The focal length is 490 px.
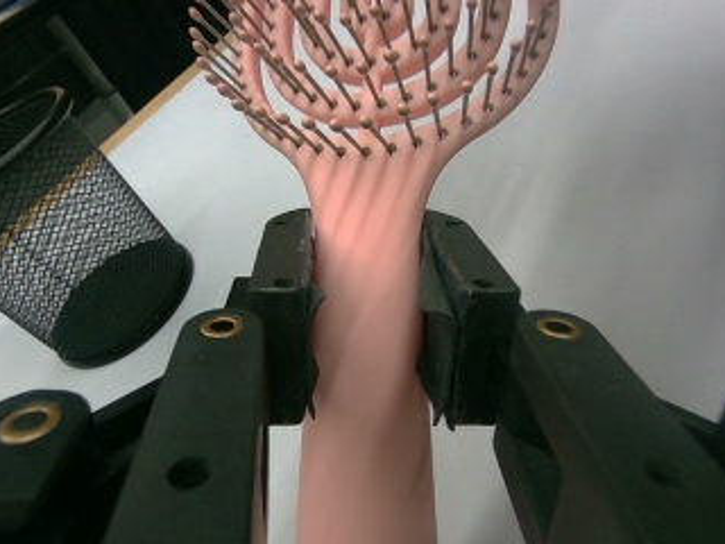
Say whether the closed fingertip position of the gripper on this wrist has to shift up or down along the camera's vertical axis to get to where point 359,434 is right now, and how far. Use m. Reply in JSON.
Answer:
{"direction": "down", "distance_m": 0.023}

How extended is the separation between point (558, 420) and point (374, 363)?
0.120 feet

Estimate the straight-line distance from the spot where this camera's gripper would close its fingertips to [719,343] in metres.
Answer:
0.100

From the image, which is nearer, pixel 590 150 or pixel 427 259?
pixel 427 259

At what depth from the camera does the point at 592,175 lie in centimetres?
19.9

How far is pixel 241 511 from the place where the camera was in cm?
4.5

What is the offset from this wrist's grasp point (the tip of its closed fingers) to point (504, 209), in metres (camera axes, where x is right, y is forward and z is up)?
(0.054, 0.090, 0.032)

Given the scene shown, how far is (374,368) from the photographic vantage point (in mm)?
91

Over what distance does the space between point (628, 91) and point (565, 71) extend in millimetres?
37

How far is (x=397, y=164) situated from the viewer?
9.8 centimetres

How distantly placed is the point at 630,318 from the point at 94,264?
0.200 m

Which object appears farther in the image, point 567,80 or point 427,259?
point 567,80

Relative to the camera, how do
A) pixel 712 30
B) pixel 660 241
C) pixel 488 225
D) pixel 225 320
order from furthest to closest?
pixel 712 30 > pixel 488 225 > pixel 660 241 > pixel 225 320

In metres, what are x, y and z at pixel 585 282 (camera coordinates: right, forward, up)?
(0.074, 0.168, -0.003)

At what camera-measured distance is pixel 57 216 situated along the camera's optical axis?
0.182 meters

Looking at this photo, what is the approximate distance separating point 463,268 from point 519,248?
0.110 metres

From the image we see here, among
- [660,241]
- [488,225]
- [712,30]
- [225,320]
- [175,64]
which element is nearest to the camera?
[225,320]

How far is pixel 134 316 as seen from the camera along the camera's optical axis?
218mm

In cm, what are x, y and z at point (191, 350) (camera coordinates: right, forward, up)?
(-2.5, 6.9, -1.1)

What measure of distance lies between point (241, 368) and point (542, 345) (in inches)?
1.67

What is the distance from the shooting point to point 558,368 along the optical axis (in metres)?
0.067

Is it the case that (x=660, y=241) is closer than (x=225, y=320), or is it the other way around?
(x=225, y=320)

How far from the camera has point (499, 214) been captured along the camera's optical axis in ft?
0.663

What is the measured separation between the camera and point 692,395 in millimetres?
134

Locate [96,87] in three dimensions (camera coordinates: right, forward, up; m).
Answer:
(-0.886, 1.564, 0.615)

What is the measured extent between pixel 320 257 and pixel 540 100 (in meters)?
0.189

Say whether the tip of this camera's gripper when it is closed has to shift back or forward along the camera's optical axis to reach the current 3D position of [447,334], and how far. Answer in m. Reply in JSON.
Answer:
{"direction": "back", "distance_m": 0.030}
